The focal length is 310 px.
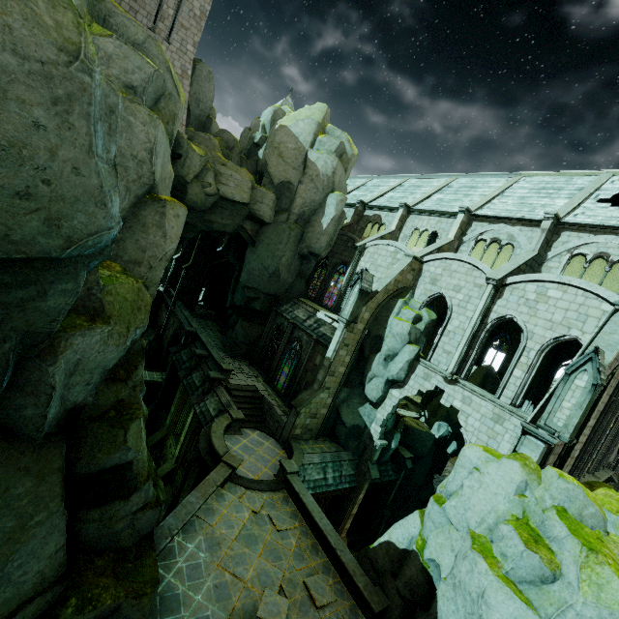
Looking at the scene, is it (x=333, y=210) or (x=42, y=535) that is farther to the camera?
(x=333, y=210)

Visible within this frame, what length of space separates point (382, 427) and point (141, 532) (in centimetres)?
1572

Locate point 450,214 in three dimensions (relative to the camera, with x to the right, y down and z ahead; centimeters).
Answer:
(1146, -776, 2520)

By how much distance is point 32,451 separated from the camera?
25.1 ft

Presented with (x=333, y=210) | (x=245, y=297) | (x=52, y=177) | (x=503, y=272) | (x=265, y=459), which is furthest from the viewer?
(x=245, y=297)

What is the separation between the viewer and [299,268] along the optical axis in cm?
2845

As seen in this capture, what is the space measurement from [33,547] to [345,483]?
1761 cm

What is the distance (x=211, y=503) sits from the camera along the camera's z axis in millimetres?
14328

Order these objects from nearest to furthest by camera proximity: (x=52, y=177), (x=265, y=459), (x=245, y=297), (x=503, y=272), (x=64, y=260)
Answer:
(x=52, y=177) < (x=64, y=260) < (x=503, y=272) < (x=265, y=459) < (x=245, y=297)

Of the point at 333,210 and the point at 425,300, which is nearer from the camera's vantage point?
the point at 425,300

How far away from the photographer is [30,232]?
478 cm

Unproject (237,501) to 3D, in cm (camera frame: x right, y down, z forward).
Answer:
(-350, 933, 1504)

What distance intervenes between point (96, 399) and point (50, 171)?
751cm

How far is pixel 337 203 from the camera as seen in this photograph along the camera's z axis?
2566cm

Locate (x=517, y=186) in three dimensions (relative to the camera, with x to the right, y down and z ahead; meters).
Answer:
(17.06, -10.09, 25.33)

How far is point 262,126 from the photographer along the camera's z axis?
34250mm

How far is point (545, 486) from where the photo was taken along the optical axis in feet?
34.2

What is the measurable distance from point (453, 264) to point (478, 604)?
675 inches

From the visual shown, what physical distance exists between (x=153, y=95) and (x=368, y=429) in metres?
22.4

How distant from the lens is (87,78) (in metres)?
4.46

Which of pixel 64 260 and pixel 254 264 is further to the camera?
pixel 254 264

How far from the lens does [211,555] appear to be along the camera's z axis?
12.0 m

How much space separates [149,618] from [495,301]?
20.6 m
